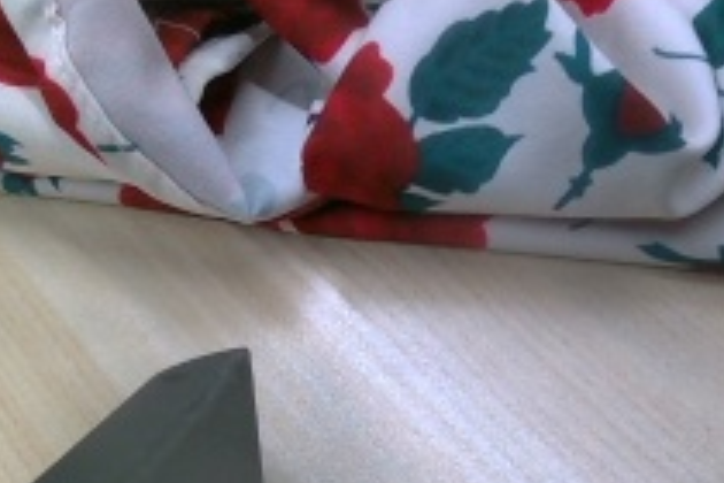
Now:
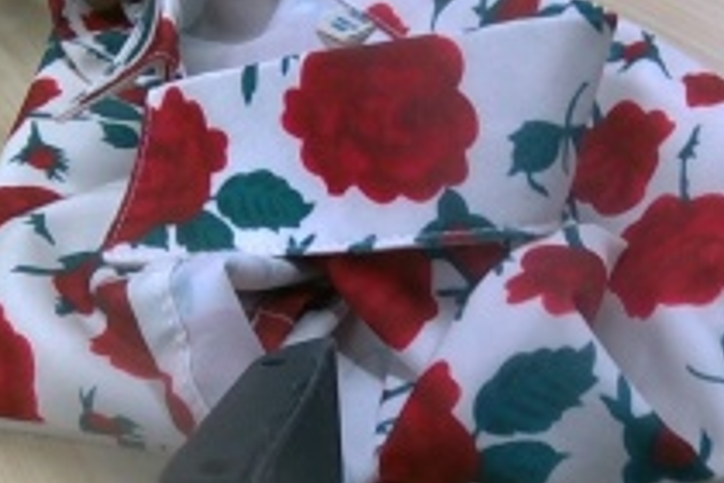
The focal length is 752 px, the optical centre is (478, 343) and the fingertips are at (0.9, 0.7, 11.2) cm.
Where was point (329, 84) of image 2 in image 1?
out of view
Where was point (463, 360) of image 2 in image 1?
[395, 36]
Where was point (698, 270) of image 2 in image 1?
out of view
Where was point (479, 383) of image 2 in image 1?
[414, 59]
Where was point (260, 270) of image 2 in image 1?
out of view
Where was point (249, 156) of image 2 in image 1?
out of view
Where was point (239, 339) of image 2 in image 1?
[125, 11]
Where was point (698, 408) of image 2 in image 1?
[667, 89]
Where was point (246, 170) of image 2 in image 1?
out of view
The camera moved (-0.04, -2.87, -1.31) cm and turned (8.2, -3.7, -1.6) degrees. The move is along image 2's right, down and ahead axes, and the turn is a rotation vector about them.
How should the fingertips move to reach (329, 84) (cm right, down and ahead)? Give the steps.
Match in image 1: out of view, so can't triangulate
Depth ≈ 13.1 cm
Right of the camera = (x - centre x) × depth / focal length = (329 - 478) × 13.1 / 752 = -2.6 cm
Down from the camera = (y - centre y) × depth / focal length = (84 - 343) × 13.1 / 752 = -4.5 cm
From the fingertips = (right, down, depth) - fingertips = (-2.6, -4.5, 13.1) - (0.9, 0.7, 11.2) = (-3.5, -5.2, 1.9) cm
Between the fingers? no
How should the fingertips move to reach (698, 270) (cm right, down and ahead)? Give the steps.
Match in image 1: out of view, so can't triangulate
Depth ≈ 12.3 cm
Right of the camera = (x - centre x) × depth / focal length = (698 - 478) × 12.3 / 752 = 3.6 cm
Down from the camera = (y - centre y) × depth / focal length = (270 - 343) × 12.3 / 752 = -1.2 cm
From the fingertips = (right, down, depth) - fingertips = (3.6, -1.2, 12.3) - (0.9, 0.7, 11.2) = (2.7, -1.9, 1.1) cm
Between the fingers? no
